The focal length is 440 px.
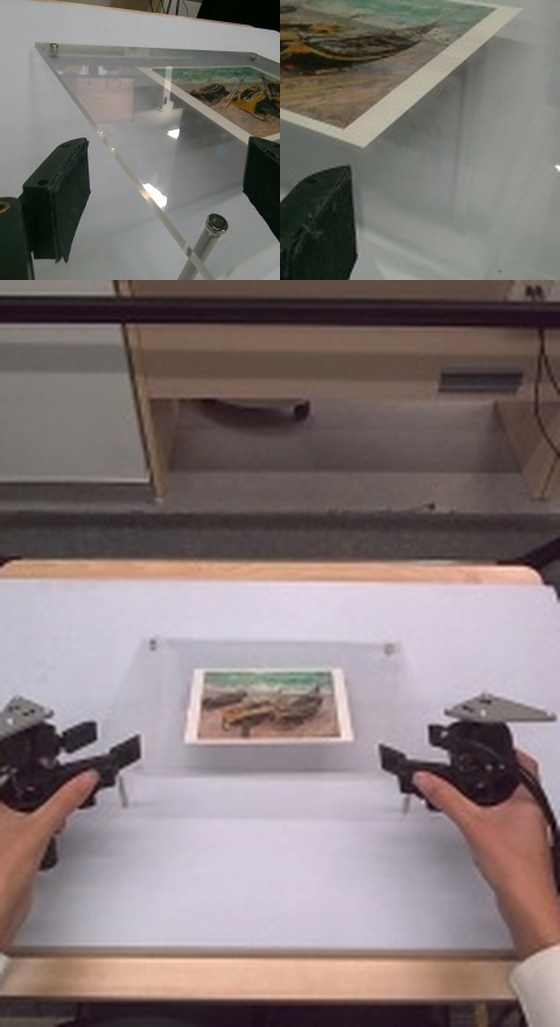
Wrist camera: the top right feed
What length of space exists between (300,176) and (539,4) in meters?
0.170

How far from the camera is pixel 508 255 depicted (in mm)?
162

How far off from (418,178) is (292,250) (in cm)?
13.0

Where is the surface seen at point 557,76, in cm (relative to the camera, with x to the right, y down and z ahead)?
(7.0, -3.2, 21.9)

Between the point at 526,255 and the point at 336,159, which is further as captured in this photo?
the point at 336,159

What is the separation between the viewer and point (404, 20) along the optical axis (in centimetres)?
21.8

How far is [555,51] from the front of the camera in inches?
9.13

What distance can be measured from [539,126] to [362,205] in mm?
88

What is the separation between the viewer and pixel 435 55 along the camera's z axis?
186mm

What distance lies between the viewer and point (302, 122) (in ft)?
0.503

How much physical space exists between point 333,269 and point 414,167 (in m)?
0.120

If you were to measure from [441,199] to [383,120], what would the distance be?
53 mm

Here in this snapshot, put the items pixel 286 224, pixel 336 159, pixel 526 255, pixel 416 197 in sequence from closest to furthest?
pixel 286 224
pixel 526 255
pixel 416 197
pixel 336 159

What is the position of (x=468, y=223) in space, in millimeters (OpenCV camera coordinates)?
(20, 34, 175)

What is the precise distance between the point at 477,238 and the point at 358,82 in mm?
77

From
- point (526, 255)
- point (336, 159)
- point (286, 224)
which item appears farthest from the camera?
point (336, 159)

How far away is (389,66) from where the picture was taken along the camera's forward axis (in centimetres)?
18.0

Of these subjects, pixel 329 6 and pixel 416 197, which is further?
pixel 329 6

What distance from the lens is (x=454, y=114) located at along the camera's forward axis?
0.218 meters

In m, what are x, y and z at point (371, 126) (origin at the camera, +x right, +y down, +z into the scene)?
(-0.016, -0.004, 0.147)

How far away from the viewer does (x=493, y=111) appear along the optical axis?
214 millimetres

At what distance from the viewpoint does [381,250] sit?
0.582 feet
